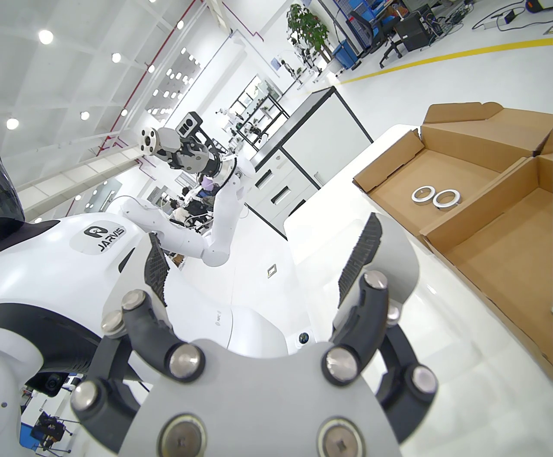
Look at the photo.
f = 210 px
In the depth comparison of point (247,243) and point (207,44), the closer one is point (247,243).
The distance from the camera to point (338,439) is four centimetres.
Along the camera's viewing axis, point (112,381) is six centimetres out.
From the viewpoint of this photo, point (304,27) is four hundred centimetres away.
